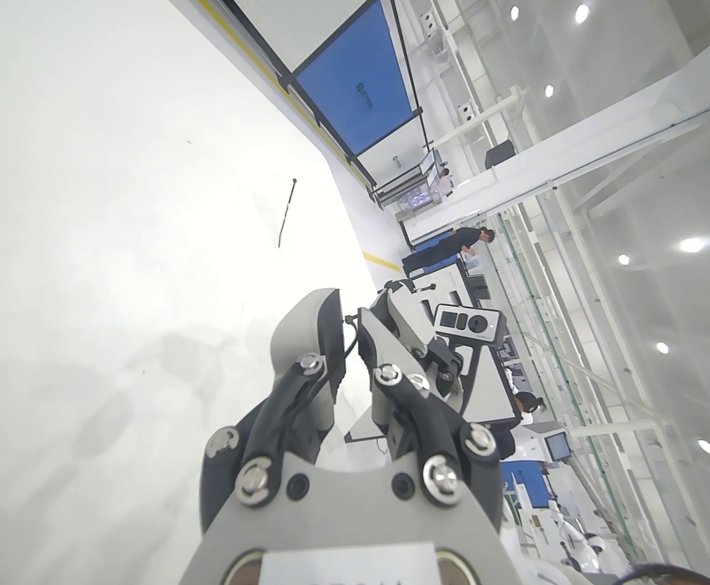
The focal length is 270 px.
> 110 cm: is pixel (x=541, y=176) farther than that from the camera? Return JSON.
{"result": true}
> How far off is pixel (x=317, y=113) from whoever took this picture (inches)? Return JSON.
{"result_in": 88.8}
